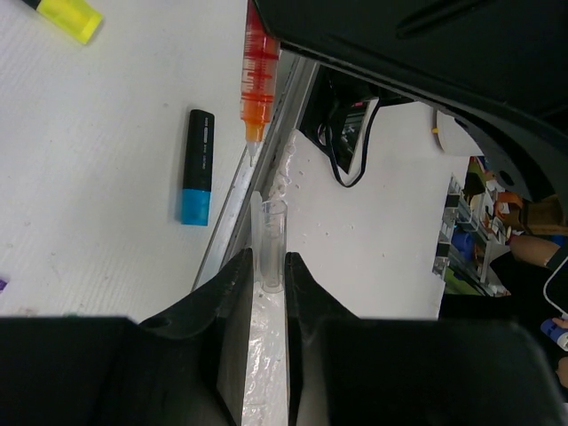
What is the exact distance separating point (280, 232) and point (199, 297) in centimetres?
5.0

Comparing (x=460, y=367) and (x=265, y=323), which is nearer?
(x=460, y=367)

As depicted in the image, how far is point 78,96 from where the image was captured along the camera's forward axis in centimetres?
25.0

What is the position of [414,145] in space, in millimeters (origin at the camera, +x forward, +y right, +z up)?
(650, 253, 136)

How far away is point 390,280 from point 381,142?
0.241 meters

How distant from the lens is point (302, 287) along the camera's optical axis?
100 millimetres

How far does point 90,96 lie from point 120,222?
0.319 ft

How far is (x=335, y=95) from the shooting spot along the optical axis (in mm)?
452

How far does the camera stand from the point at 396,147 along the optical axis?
597 millimetres

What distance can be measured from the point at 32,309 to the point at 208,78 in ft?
0.782

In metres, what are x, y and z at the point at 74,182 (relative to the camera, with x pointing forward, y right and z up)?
(0.252, -0.150, 0.026)

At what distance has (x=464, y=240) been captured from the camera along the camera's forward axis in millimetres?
946

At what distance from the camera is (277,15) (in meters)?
0.083

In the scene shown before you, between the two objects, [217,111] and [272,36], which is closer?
[272,36]

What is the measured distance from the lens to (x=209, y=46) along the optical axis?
1.066 ft

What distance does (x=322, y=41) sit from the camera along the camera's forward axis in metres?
0.085

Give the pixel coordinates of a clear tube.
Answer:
(272, 240)

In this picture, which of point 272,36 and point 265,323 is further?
point 265,323
